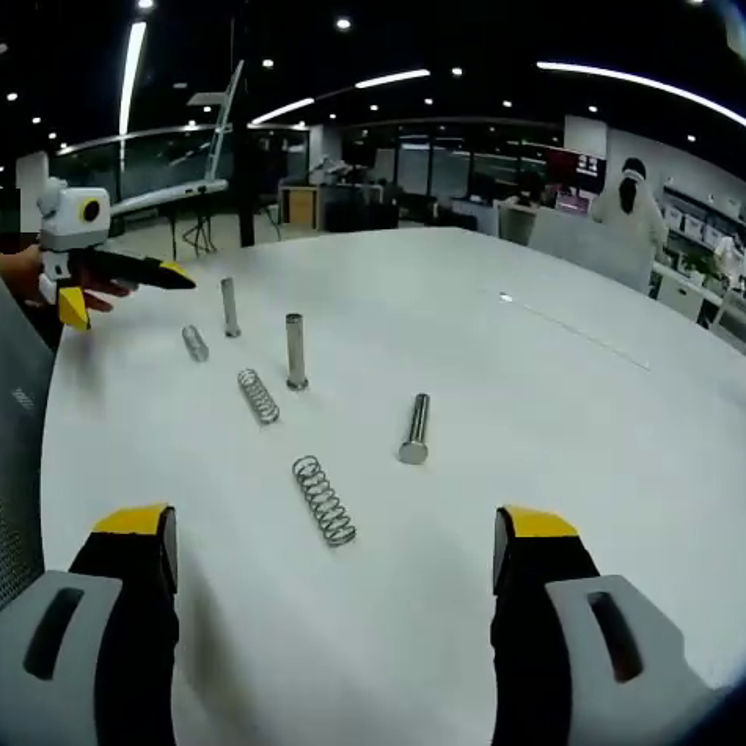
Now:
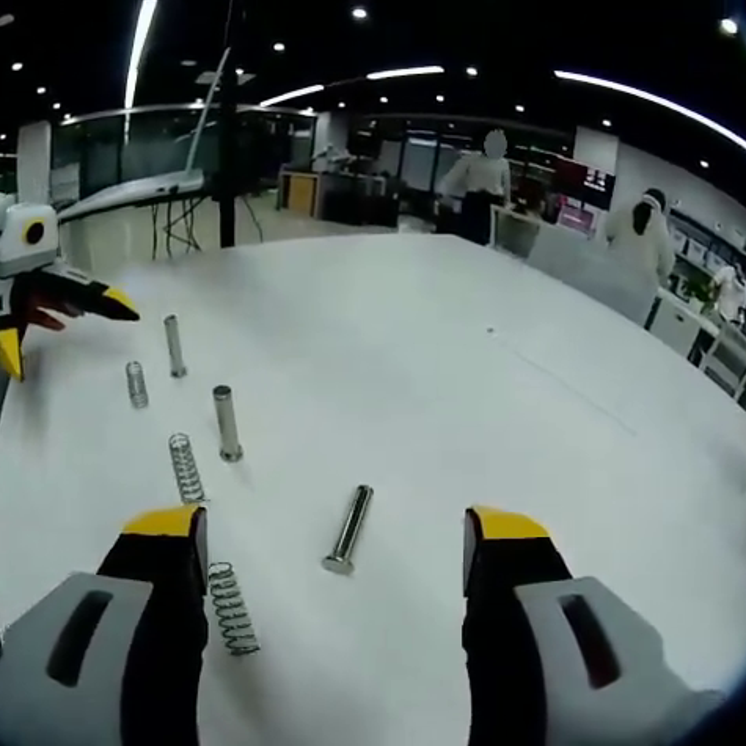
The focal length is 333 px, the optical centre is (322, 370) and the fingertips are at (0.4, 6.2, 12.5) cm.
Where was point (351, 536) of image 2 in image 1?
[419, 427]
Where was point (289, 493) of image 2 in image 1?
[356, 407]
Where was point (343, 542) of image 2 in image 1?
[414, 433]
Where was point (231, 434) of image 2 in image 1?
[300, 358]
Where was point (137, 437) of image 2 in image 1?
[203, 381]
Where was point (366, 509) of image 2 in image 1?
[427, 409]
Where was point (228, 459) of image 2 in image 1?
[295, 388]
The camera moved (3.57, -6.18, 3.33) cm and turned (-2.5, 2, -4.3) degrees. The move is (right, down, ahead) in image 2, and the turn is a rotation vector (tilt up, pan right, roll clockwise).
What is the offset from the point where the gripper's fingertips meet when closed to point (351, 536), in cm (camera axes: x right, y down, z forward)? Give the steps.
Match in image 1: (419, 427)
Lens distortion: too large to triangulate
Estimated depth ≈ 17.3 cm
Right of the camera ≈ 1.6 cm
Down from the camera ≈ 9.5 cm
Offset = (right, down, depth) − fingertips = (1.6, 9.5, 17.3) − (0.4, 6.2, 12.5) = (1.2, 3.3, 4.8) cm
Between the fingers? no
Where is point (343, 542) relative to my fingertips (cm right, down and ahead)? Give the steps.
Match in image 1: (414, 433)
Lens distortion: too large to triangulate
Estimated depth ≈ 17.1 cm
Right of the camera ≈ 1.2 cm
Down from the camera ≈ 9.8 cm
Offset = (right, down, depth) − fingertips = (1.2, 9.8, 17.1) − (0.4, 6.2, 12.5) = (0.8, 3.6, 4.6) cm
Between the fingers? no
